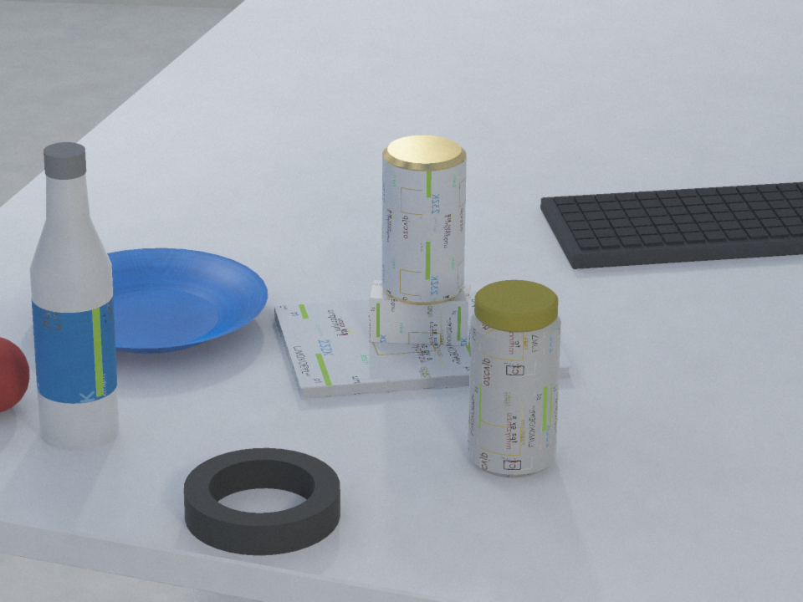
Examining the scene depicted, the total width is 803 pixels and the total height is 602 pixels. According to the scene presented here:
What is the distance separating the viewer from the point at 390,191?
6.515 ft

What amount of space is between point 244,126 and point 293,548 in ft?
2.633

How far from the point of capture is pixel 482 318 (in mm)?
1827

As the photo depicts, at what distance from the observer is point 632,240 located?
7.271 ft

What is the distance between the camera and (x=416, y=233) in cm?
198.7

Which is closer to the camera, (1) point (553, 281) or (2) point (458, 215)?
(2) point (458, 215)

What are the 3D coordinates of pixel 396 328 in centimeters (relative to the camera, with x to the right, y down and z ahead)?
(-0.4, 2.2, 203.9)

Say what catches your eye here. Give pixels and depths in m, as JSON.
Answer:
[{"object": "jar", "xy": [514, 378], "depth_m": 1.830}, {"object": "bottle", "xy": [73, 313], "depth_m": 1.855}]

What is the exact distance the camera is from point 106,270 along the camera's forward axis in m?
1.862

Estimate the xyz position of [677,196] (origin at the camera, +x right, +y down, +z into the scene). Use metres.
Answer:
(0.251, -0.096, 2.313)

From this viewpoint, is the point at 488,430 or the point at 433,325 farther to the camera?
the point at 433,325

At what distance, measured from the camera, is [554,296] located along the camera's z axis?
1.839m

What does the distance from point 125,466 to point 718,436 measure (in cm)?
44.8

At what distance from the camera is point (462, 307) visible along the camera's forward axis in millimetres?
2026

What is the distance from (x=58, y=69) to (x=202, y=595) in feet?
5.936

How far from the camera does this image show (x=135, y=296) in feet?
7.012

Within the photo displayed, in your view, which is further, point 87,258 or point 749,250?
point 749,250

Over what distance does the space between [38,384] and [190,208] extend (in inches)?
17.63
